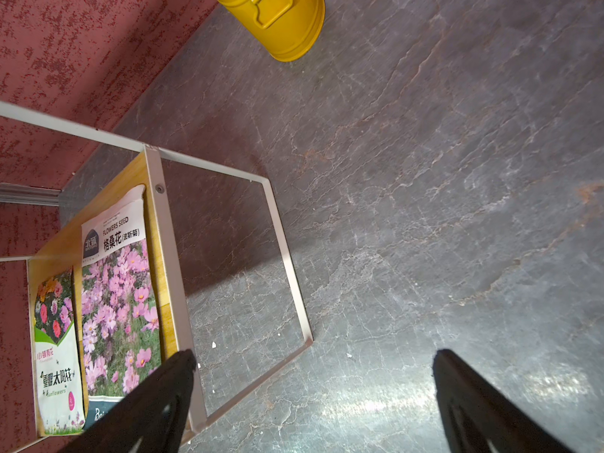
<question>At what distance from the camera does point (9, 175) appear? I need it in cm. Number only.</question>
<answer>66.1</answer>
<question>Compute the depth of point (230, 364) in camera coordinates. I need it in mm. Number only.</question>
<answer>376</answer>
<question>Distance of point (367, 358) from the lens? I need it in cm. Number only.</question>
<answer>27.6</answer>
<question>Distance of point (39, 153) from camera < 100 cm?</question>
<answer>yep</answer>
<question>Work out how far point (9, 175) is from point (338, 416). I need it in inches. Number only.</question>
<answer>36.3</answer>
